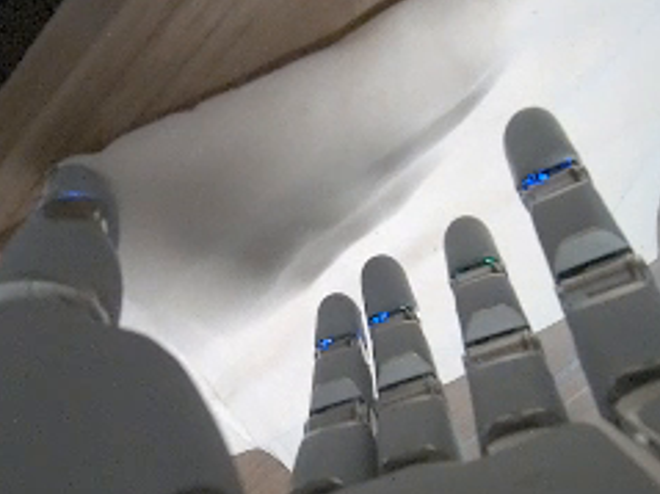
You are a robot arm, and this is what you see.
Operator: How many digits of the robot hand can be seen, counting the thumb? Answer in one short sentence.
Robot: Five digits can be seen, including the thumb.
Operator: How far does the camera sit from point (321, 42)?
Robot: 0.163m.
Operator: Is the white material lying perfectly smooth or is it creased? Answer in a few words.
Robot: Creased, with a fold
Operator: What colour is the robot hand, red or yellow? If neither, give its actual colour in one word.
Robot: Grey
Operator: Please determine how far apart point (197, 147) and the cream fabric at (468, 45) are.
Robot: 0.077m.
Operator: Would you say point (92, 56) sits under 0.2m away from the camera? Yes or no?
Robot: Yes.
